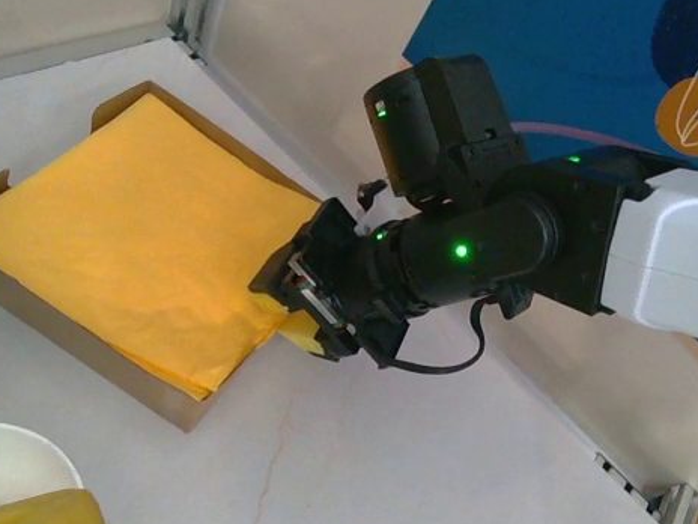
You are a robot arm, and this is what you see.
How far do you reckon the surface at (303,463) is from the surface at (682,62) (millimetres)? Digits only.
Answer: 401
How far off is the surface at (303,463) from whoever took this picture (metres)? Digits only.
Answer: 0.432
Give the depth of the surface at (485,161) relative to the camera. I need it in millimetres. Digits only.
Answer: 297
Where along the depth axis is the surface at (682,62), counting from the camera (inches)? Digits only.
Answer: 16.4
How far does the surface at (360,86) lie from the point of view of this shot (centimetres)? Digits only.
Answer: 60.4
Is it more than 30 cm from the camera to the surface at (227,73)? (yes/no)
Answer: Yes
